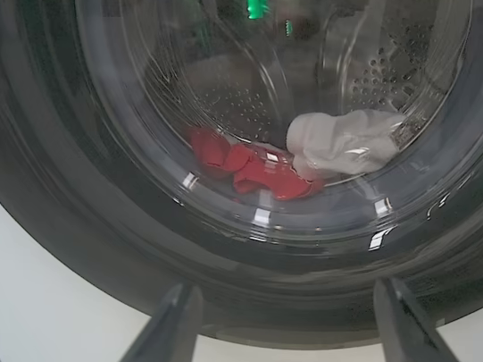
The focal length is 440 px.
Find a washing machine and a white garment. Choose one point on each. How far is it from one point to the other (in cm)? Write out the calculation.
Washing machine: pixel (97, 37), depth ≈ 28.0 cm
White garment: pixel (343, 144), depth ≈ 40.7 cm
Difference in the image plane ≈ 17.9 cm
Depth difference = 40.7 - 28.0 = 12.7 cm
Distance = √(difference in the image plane² + depth difference²) = √(17.9² + 12.7²) = 21.9 cm
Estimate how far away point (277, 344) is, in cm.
36.4
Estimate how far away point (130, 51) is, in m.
0.306
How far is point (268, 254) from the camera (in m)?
0.343
